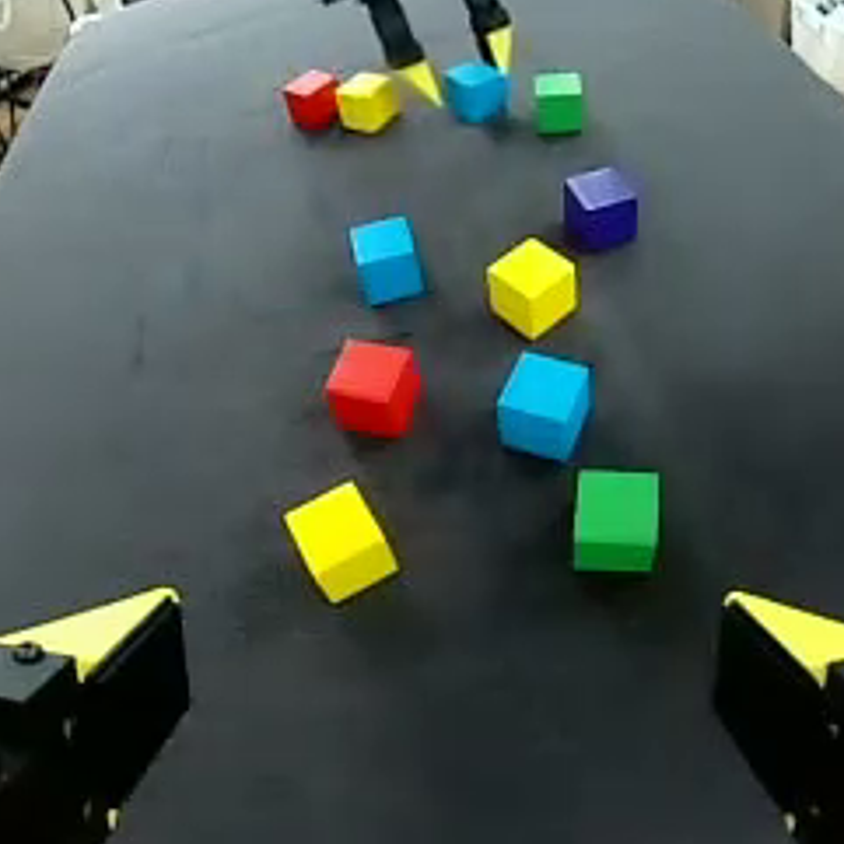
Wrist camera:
**Question:** Which side of the red cube @ column 379, row 379, right or left, should a spoon go if it must sit between the red cube @ column 379, row 379 and the green cube @ column 618, row 502 in the picture?
**Answer:** Right.

**Question:** In the camera image, is it false that the yellow cube @ column 348, row 555 isn't on the blue cube @ column 548, row 390's right?
**Answer:** No.

**Question:** If a robot told to pick up whichever of the blue cube @ column 548, row 390 or the red cube @ column 379, row 379 is on the right grabbed the wrong one, which did it grab?
**Answer:** The red cube.

**Question:** Should a planner that only sees the right half of the picture be able to grasp the green cube @ column 618, row 502?
**Answer:** Yes.

